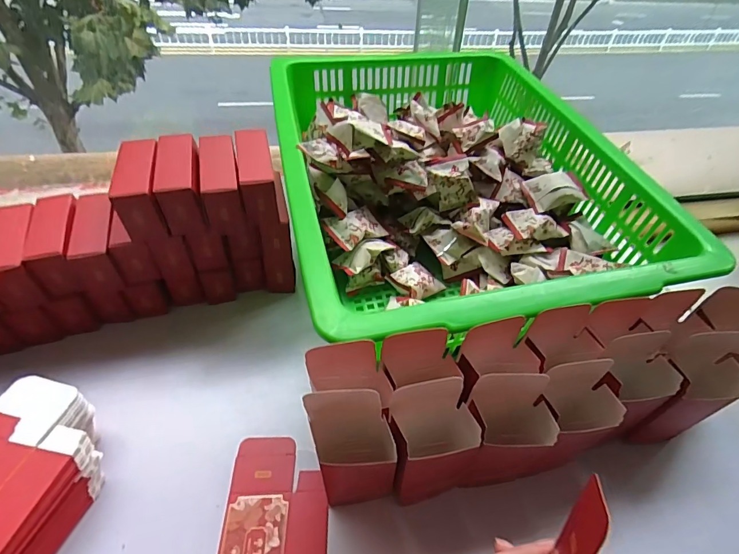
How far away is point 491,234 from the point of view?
48.4 centimetres

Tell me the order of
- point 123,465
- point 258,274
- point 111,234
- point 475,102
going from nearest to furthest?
point 123,465 < point 111,234 < point 258,274 < point 475,102

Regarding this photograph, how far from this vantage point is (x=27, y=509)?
281mm

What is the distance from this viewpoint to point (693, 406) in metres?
0.347

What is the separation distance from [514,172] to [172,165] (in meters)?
0.384

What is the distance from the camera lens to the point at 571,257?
0.444m

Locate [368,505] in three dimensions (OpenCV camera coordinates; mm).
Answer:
(0, 184, 336)

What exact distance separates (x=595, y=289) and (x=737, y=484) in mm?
261

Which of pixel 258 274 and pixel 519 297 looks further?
pixel 258 274

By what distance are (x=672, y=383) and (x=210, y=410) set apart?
39.0 cm

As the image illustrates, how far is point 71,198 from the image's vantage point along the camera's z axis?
43.1 centimetres

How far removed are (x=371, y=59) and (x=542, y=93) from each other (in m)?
0.256

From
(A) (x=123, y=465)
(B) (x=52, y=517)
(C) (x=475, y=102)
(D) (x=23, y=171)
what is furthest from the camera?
(D) (x=23, y=171)

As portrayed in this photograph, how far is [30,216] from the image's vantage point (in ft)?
1.343

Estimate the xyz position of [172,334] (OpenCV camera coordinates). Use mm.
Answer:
(-209, 61, 455)

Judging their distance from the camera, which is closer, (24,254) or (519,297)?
(519,297)

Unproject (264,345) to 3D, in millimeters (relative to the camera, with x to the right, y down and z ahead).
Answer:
(-107, 71, 435)

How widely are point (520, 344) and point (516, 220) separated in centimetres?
20.0

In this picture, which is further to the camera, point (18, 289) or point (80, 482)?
point (18, 289)

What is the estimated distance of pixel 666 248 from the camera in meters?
0.390

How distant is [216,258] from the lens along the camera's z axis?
42.9 cm

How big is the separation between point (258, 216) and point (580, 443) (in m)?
0.340

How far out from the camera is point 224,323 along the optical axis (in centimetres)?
46.1
